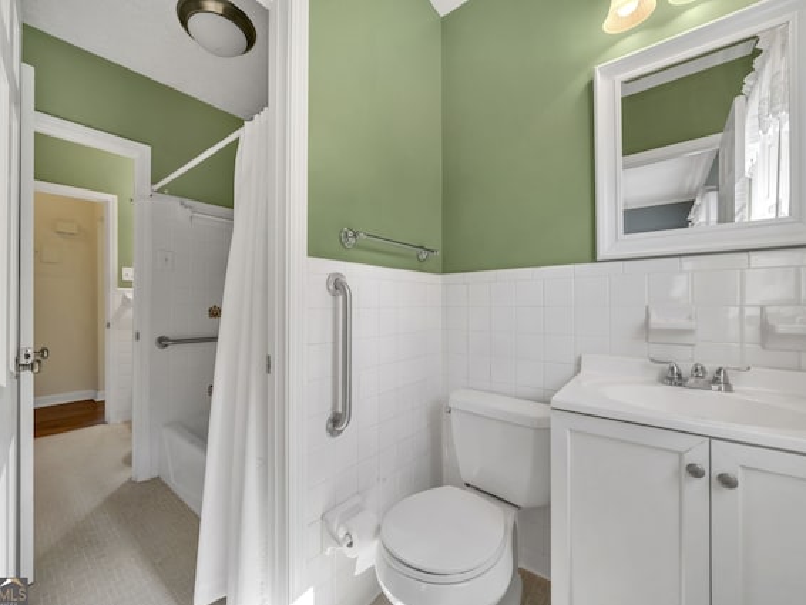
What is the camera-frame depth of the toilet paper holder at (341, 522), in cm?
113.5
